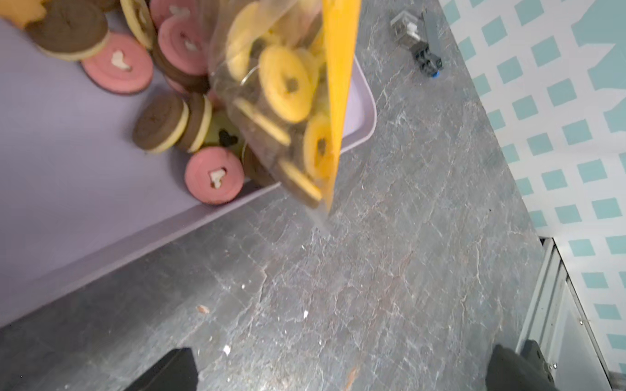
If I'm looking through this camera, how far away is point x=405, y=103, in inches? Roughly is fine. Depth: 13 in.
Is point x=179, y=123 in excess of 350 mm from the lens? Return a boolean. False
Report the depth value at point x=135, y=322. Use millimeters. 154 mm or so.
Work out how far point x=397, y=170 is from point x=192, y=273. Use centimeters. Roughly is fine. Straight line: 20 cm.
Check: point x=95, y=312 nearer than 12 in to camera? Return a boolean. True
